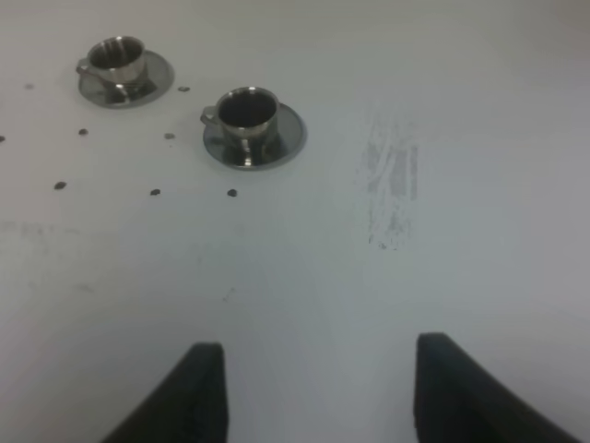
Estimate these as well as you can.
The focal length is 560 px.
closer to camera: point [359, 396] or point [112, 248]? Point [359, 396], it seems.
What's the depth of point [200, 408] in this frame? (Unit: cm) Maybe 9.6 cm.
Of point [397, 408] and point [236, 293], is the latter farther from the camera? Yes.
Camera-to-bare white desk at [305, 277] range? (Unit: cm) 43.0 cm, roughly.
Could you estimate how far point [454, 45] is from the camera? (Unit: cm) 62.6 cm from the camera.
